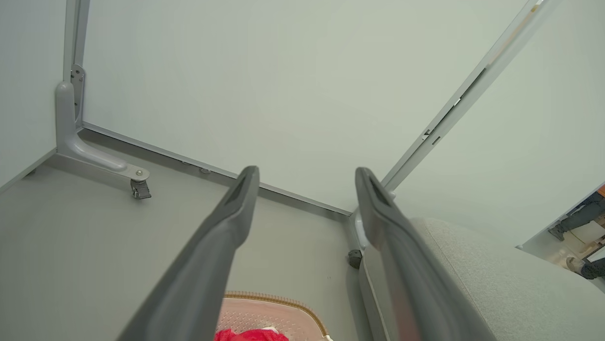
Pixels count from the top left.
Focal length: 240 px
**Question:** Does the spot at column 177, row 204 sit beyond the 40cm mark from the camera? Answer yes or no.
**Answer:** Yes.

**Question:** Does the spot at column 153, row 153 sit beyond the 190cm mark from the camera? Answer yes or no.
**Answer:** No.

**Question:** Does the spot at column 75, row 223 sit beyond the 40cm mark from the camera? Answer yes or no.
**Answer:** Yes.

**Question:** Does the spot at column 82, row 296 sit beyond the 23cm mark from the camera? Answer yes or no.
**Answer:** Yes.

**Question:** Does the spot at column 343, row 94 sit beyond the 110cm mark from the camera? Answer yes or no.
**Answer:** No.

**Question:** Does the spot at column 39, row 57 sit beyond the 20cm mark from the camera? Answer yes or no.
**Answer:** Yes.

